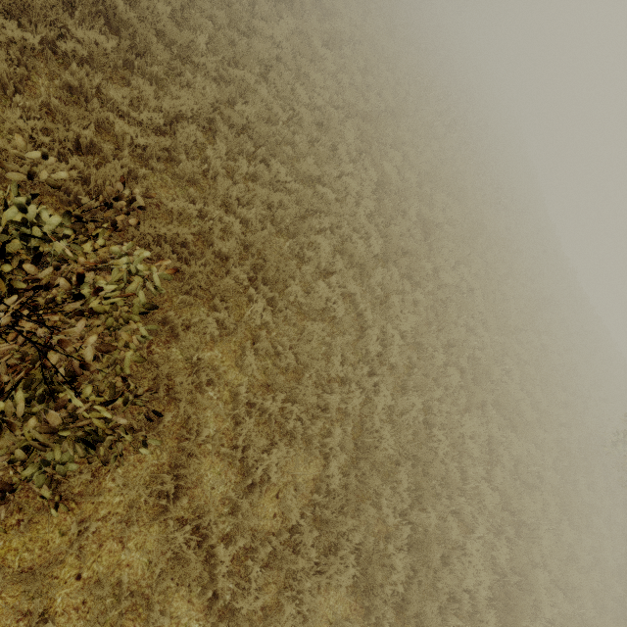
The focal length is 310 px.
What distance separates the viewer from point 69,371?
6.10ft

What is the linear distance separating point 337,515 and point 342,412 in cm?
186

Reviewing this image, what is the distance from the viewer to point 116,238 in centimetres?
479

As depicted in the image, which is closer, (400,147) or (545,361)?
(400,147)

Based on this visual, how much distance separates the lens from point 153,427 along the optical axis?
4.22m

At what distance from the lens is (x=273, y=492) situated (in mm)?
4910

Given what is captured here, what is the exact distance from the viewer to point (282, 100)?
9055 millimetres

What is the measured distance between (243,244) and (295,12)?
35.5ft

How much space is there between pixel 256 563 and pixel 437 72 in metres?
30.0

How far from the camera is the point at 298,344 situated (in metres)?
6.10

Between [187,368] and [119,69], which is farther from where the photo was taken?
[119,69]

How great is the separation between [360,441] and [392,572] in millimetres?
2032

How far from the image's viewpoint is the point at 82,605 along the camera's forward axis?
128 inches

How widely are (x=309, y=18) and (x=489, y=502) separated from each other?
1681 centimetres

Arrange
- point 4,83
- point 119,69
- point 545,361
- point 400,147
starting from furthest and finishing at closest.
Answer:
point 545,361 → point 400,147 → point 119,69 → point 4,83

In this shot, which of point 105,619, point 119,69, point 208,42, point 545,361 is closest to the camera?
point 105,619

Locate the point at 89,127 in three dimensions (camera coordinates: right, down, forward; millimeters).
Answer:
(-3473, -2880, 4863)

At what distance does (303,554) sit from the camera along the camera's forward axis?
463cm

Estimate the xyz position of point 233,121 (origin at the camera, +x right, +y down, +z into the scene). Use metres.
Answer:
(-1.84, -4.41, 7.22)

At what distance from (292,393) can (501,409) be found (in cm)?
786

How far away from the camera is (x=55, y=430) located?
1.54 meters

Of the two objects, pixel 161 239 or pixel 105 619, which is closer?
pixel 105 619

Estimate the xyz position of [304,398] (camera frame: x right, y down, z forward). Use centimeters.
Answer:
(-16, 144, 534)
